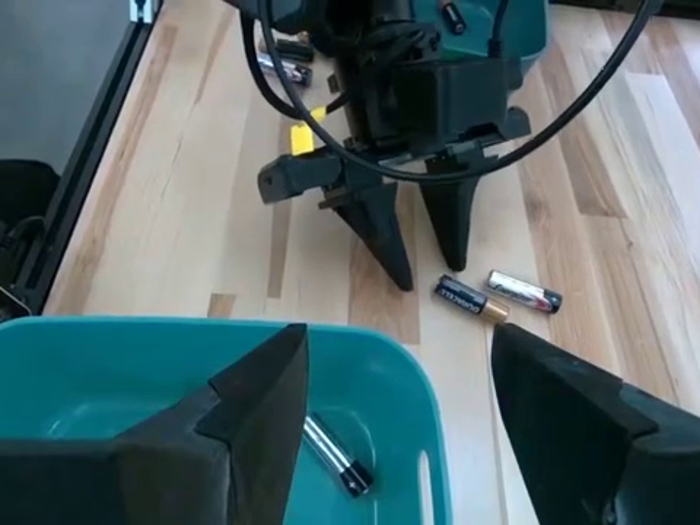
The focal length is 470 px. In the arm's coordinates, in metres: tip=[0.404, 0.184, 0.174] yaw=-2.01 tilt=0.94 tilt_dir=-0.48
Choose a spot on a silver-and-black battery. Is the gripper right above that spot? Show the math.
Silver-and-black battery: pixel (344, 467)
Going straight down, the gripper lands at: (356, 470)
Offset right in the picture ≈ -0.005 m
Offset up in the picture ≈ 0.002 m
Picture right, in the arm's axes = (cos(yaw), sin(yaw)) = (cos(-2.01), sin(-2.01)) = (-0.425, -0.905)
Picture up, in the arm's axes = (-sin(yaw), cos(yaw)) = (0.905, -0.425)
Move = offset right * picture right + offset up * picture up = -0.005 * (-0.425, -0.905) + 0.002 * (0.905, -0.425) = (0.004, 0.004) m
New position = tip + move = (0.404, 0.184) + (0.004, 0.004) = (0.408, 0.188) m
Length of the move = sqrt(0.004^2 + 0.004^2) = 0.006 m
Lined up (within 0.02 m)? 0.006 < 0.02, so yes
